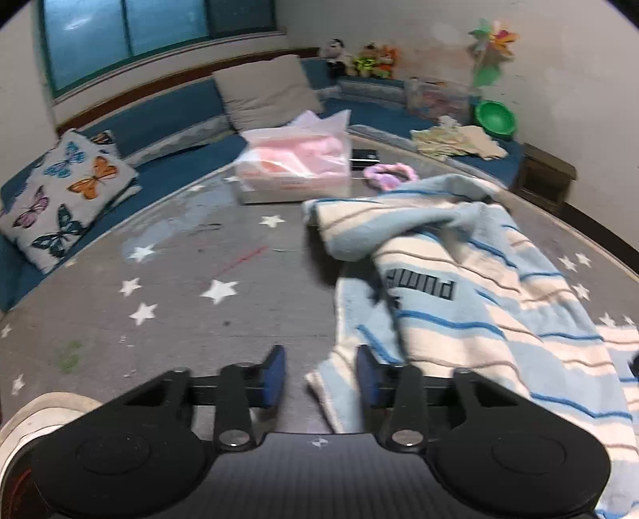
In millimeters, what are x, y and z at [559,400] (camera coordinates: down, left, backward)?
(69, -137, -119)

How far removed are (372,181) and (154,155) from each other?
1.476 m

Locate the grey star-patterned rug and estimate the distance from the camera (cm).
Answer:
[180, 287], 24.0 cm

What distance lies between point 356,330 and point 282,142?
0.218 metres

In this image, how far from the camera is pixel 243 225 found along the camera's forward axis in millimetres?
296

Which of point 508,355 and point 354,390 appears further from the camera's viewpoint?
point 354,390

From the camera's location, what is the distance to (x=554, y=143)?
115.2 cm

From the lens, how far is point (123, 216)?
97.0 cm

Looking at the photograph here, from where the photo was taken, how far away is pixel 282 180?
11.65 inches

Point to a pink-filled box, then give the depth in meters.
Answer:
(292,167), 0.291 meters

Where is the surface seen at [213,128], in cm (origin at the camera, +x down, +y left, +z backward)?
(-88.7, 63.0, -148.6)

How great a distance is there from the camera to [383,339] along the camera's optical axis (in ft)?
0.557

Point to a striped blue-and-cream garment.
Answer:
[479,287]

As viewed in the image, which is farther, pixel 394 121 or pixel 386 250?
pixel 394 121

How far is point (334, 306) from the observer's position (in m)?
0.218

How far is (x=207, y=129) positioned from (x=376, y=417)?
5.788 ft

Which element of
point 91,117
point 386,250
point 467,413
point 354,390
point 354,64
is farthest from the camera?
point 354,64

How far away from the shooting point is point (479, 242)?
0.695ft

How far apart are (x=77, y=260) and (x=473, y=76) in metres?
1.906

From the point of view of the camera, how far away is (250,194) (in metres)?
0.315
